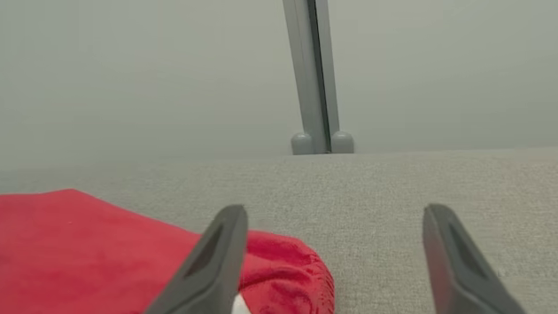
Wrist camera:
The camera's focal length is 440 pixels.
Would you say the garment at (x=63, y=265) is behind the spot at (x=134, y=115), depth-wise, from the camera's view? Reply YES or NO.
NO
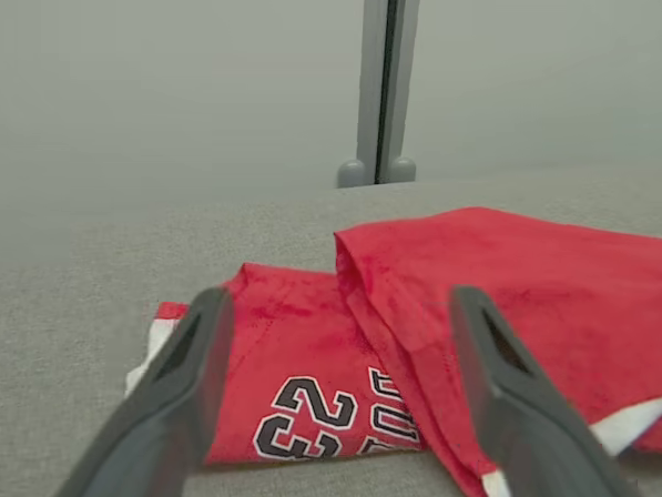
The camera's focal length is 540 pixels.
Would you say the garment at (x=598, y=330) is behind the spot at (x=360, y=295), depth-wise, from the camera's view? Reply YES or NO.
NO
